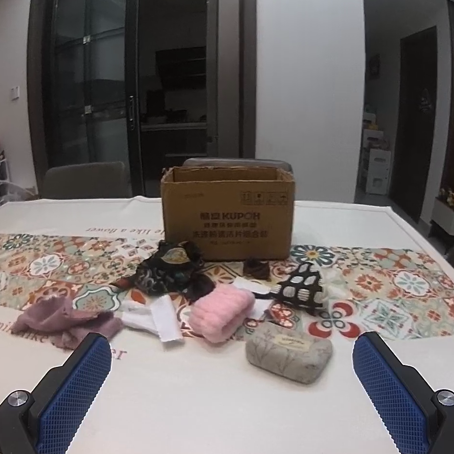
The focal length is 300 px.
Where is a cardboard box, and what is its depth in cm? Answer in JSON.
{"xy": [233, 212], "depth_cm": 51.1}
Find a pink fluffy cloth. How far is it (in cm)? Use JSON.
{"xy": [220, 312], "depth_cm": 36.2}
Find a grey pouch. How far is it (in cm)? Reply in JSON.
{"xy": [293, 354], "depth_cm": 31.1}
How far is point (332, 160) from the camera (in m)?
1.56
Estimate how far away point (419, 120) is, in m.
2.57
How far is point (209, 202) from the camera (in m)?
0.50
